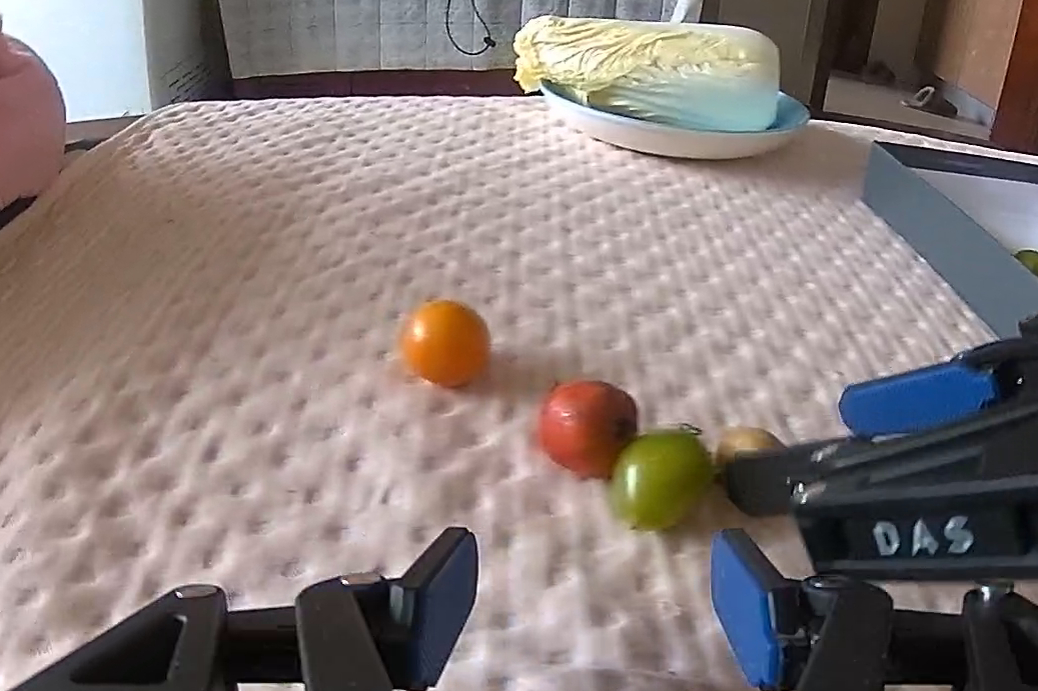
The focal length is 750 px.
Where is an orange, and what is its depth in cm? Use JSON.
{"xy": [444, 337], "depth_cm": 25.4}
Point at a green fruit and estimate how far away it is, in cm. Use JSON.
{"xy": [667, 468], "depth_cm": 21.1}
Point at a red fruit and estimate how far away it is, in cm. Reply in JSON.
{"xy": [589, 418], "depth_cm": 22.3}
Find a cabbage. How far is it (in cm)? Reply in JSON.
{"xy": [689, 75], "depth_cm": 49.1}
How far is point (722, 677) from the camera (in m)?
0.173
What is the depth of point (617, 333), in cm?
30.7
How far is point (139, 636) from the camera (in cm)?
7.7
